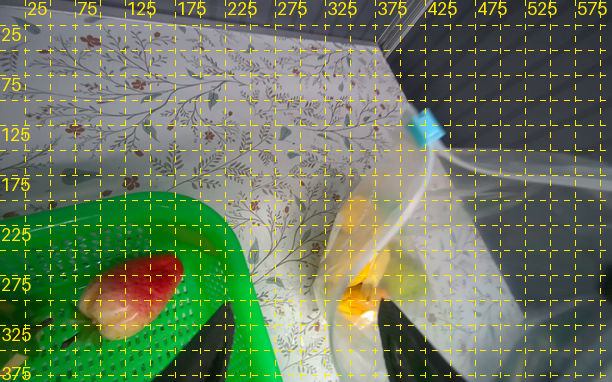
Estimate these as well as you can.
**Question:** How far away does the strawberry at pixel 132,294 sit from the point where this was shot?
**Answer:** Roughly 7.0 inches from the viewpoint.

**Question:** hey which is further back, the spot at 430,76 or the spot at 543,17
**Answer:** The spot at 430,76, I'd say.

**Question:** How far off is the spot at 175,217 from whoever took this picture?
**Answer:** That's 6.9 inches.

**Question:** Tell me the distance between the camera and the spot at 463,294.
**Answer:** The spot at 463,294 sits about 16.2 inches away.

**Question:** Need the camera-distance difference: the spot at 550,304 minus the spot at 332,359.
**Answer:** It's 8.1 inches farther away.

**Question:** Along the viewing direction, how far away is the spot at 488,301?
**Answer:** Around 17.1 inches.

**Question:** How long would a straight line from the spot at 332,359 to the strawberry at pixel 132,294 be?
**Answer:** They're about 9.0 inches apart.

